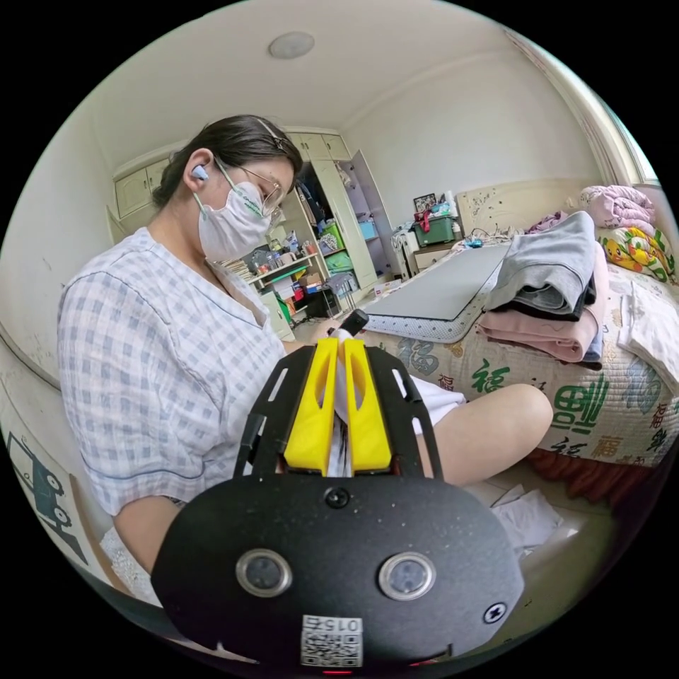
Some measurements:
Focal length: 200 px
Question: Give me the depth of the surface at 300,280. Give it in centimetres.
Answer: 393.6 cm or so.

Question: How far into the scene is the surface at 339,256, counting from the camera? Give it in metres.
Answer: Roughly 3.935 m from the viewpoint.

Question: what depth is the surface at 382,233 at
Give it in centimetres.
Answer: 422.6 cm or so.

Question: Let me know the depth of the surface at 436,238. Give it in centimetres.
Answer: Maybe 303.7 cm.

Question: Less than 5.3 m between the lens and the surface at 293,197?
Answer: Yep

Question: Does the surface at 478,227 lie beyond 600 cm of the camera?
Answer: Nope

